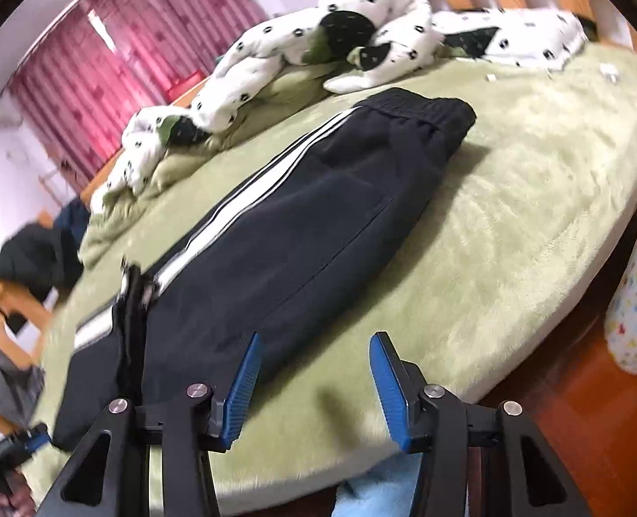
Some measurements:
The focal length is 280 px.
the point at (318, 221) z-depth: 21.7cm
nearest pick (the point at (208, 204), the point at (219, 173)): the point at (208, 204)
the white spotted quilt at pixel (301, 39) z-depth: 51.2cm
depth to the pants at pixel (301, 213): 23.5cm
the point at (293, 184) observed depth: 27.9cm
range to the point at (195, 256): 30.8cm
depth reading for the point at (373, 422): 12.1cm
